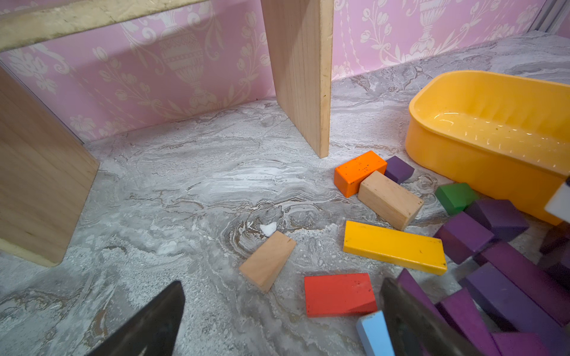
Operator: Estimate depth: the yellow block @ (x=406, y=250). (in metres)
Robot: 0.195 metres
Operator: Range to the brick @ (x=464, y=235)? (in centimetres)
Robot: 18.3 centimetres
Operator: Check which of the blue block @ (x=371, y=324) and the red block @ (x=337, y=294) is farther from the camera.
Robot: the red block
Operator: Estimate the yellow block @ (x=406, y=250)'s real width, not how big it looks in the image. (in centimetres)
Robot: 3.2 centimetres
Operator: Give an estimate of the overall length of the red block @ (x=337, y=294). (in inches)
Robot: 2.3 inches
